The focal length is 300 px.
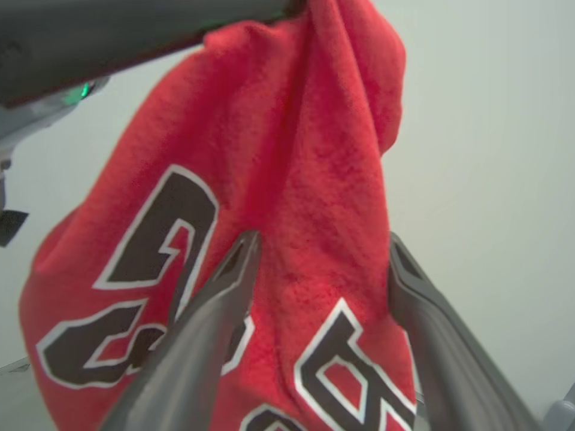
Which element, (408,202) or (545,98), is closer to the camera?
(545,98)

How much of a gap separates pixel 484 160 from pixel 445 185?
0.077 metres

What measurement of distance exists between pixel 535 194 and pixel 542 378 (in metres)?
0.334

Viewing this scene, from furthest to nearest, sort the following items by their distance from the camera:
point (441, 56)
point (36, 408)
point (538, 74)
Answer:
1. point (36, 408)
2. point (441, 56)
3. point (538, 74)

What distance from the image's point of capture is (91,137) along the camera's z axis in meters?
0.588

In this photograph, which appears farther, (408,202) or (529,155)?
(408,202)

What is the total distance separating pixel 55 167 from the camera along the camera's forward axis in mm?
601

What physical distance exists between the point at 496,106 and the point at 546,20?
0.138 meters

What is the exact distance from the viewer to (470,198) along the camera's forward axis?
0.507 m

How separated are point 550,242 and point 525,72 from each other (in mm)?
283

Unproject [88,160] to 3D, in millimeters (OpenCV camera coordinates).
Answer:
(-389, -108, 596)

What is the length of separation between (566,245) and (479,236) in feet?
0.424

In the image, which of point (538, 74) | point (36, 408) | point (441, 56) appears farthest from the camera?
point (36, 408)

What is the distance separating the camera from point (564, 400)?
0.462m

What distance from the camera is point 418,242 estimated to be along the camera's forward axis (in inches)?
22.43

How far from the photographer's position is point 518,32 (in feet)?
1.382

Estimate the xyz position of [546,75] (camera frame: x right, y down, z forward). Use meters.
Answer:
(0.404, -0.220, 0.413)

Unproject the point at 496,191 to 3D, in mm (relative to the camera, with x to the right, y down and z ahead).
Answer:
(366, -42, 482)

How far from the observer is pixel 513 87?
441mm

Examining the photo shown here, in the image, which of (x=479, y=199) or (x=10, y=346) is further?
(x=10, y=346)

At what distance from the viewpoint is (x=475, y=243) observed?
1.682 feet

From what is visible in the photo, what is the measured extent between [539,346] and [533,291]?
0.334ft

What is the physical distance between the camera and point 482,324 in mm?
524
